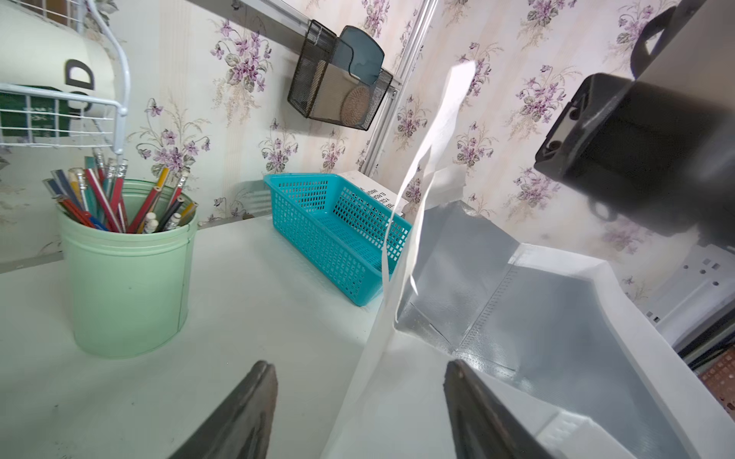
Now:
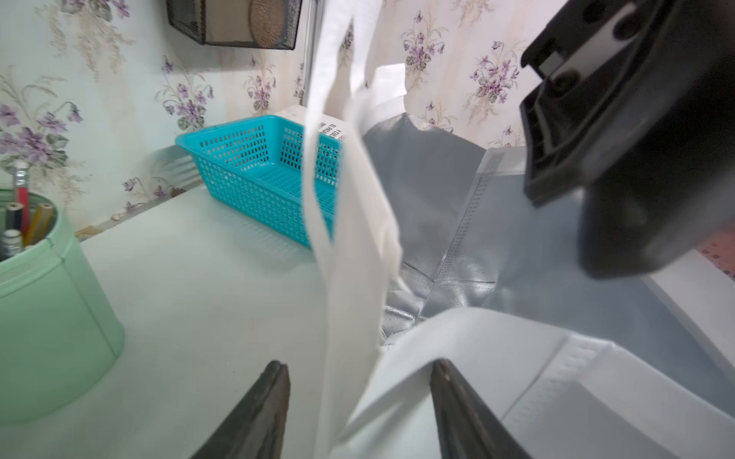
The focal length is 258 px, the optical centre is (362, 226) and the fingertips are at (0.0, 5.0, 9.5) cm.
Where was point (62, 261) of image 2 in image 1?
[187, 243]
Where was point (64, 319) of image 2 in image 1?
[169, 286]
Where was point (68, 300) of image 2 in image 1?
[176, 273]
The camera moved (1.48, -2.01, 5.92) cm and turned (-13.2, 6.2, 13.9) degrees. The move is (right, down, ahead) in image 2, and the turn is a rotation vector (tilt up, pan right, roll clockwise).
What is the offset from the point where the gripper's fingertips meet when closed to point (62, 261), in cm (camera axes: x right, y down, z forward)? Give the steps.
Same point in image 1: (187, 243)
Lens distortion: small
Corrected for the turn = (187, 243) rotated by (13.2, -6.2, -13.9) degrees = (148, 231)
Disparity in x = 148 - 62 = 86 px
Pixels from centre = 148 - 362 = -214 px
Depth = (focal length * move right - pixels from centre * move ahead) / disparity = (258 * 1.48 - (-214) * 5.92) / 86 = (381.84 - (-1266.88)) / 86 = 1648.72 / 86 = 19.2 cm
Right of the camera ~ -22.5 cm
Down from the camera ~ 2.5 cm
From the fingertips = (right, down, depth) - fingertips = (-22.5, 2.5, 19.2) - (0.0, 5.0, 9.5) = (-22.5, -2.5, 9.7) cm
Between the fingers? no
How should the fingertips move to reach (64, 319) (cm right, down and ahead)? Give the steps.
Same point in image 1: (169, 286)
Lens distortion: small
Corrected for the turn = (169, 286) rotated by (13.2, -6.2, -13.9) degrees = (147, 278)
Disparity in x = 147 - 64 = 83 px
Pixels from centre = 147 - 362 = -215 px
Depth = (focal length * move right - pixels from centre * move ahead) / disparity = (258 * 1.48 - (-215) * 5.92) / 83 = (381.84 - (-1272.8)) / 83 = 1654.64 / 83 = 19.9 cm
Right of the camera ~ -23.1 cm
Down from the camera ~ 6.8 cm
From the fingertips = (right, down, depth) - fingertips = (-23.1, 6.8, 19.9) - (0.0, 5.0, 9.5) = (-23.1, 1.8, 10.4) cm
Between the fingers? no
